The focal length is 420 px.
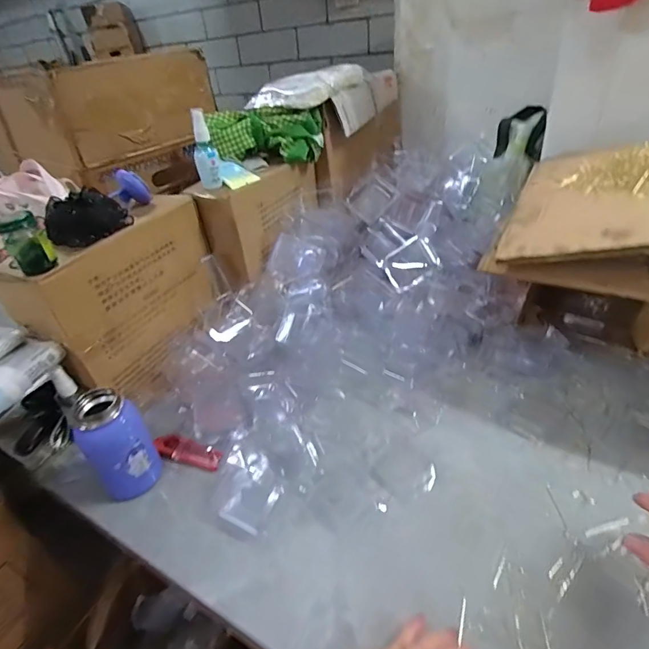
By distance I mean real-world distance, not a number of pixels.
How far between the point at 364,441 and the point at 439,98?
2.874 ft

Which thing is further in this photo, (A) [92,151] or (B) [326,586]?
(A) [92,151]

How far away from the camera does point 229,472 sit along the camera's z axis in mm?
566

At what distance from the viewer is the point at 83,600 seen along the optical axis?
75.7 cm

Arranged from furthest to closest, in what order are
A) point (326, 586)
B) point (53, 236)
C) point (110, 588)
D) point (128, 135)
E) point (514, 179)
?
point (514, 179), point (128, 135), point (110, 588), point (53, 236), point (326, 586)

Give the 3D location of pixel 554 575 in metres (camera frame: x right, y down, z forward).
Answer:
(0.231, 0.253, 0.432)

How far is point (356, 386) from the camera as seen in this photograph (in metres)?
0.669

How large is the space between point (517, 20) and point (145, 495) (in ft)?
3.644

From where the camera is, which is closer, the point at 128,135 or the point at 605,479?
the point at 605,479

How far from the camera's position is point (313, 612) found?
42.5cm

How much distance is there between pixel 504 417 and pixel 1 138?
1.205 meters

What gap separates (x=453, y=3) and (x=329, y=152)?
1.401 ft

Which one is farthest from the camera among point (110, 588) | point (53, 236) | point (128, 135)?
point (128, 135)

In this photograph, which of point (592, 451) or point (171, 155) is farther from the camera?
point (171, 155)

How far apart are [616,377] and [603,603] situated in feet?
1.158

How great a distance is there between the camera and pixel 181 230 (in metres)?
0.683

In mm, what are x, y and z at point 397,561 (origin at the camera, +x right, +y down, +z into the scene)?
(78, 255, 458)

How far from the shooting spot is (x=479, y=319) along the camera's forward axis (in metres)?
0.721

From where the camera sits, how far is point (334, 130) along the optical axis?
0.847 metres

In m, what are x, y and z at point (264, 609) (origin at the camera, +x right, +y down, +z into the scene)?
(-0.061, 0.292, 0.436)

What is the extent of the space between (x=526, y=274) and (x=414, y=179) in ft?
1.187

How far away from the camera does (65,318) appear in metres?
0.552

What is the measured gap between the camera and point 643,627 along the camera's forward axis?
1.285ft
